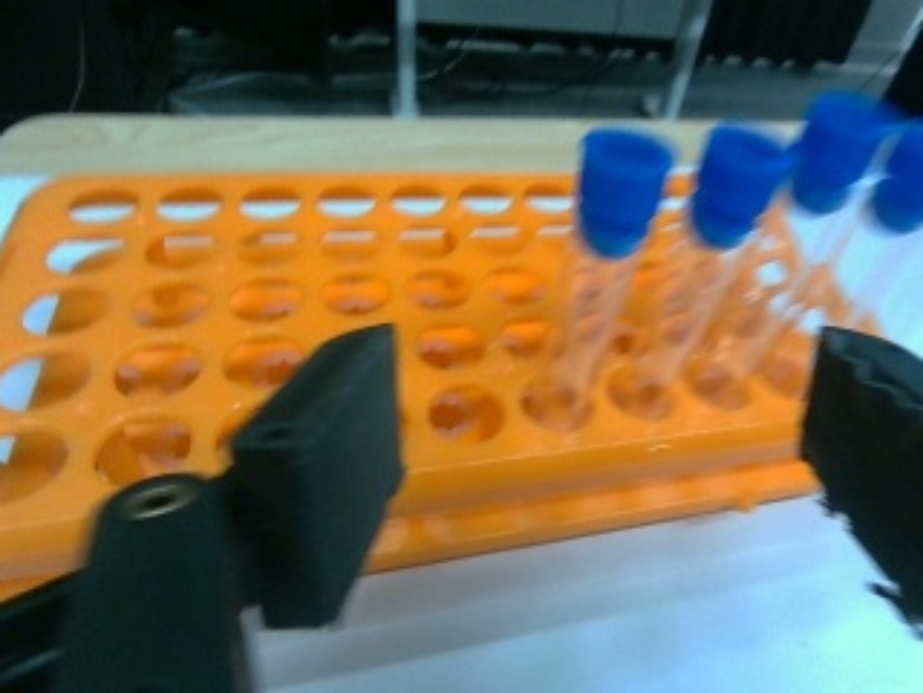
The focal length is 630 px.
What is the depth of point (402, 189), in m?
0.210
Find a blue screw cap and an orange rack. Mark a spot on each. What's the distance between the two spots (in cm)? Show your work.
Blue screw cap: pixel (852, 122), depth ≈ 11.5 cm
Orange rack: pixel (168, 287), depth ≈ 16.3 cm
Difference across the image ≈ 15.8 cm
Depth difference = 16.3 − 11.5 = 4.8 cm
Total distance = √(difference across the image² + depth difference²) = √(15.8² + 4.8²) = 16.5 cm
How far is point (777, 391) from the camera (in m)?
0.172
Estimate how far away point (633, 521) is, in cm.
17.3
